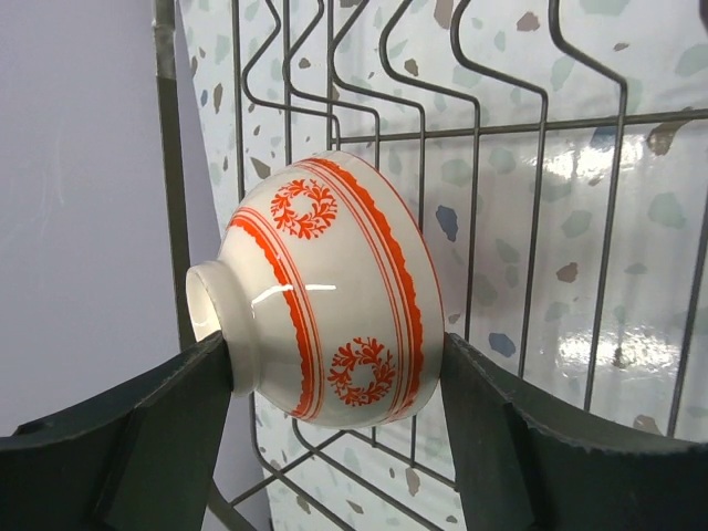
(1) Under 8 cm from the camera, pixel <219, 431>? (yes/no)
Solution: no
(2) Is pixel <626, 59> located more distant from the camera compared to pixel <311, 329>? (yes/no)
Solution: yes
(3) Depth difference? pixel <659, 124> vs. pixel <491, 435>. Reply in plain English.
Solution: 8.1 cm more distance.
